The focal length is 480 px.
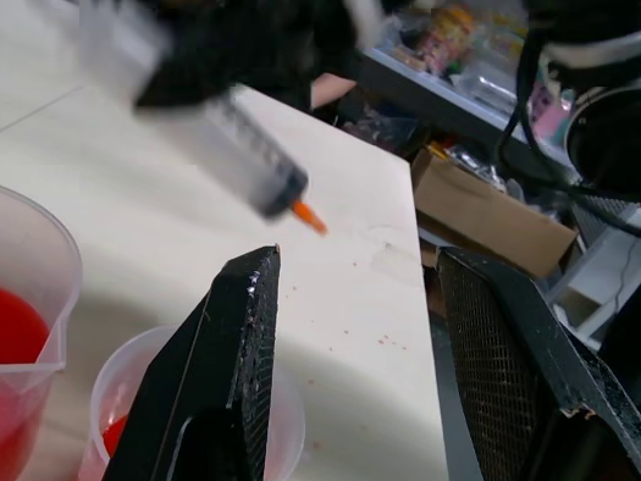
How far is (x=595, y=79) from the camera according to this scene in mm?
253

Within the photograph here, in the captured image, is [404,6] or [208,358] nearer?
[208,358]

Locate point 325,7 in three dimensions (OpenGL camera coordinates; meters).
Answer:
(0.002, 0.085, -0.173)

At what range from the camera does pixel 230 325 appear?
69 millimetres

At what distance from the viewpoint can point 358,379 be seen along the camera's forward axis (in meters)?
0.343

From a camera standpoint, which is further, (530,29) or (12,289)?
(530,29)

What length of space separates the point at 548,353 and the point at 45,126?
0.443 meters

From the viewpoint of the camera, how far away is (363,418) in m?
0.318

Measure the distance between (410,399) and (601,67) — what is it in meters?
0.244

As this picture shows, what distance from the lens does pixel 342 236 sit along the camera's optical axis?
483 millimetres

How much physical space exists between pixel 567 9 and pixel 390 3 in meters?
0.108

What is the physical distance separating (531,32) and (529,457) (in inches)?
10.10

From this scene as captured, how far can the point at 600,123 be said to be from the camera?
0.261 metres

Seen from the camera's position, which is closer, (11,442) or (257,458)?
(257,458)

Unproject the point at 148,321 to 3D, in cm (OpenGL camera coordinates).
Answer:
(-10.5, -4.9, -29.2)

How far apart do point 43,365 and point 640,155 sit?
0.290m

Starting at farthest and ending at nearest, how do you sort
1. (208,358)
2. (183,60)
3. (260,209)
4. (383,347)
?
(383,347), (260,209), (183,60), (208,358)

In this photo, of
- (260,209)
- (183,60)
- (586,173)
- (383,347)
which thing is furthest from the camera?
(383,347)

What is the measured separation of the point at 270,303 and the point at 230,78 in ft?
0.369

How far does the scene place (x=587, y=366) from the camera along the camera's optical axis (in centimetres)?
6.3

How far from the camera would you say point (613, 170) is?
268mm

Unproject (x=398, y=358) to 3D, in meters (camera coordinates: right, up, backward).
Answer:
(0.061, -0.092, -0.380)

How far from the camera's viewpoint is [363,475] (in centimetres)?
28.4
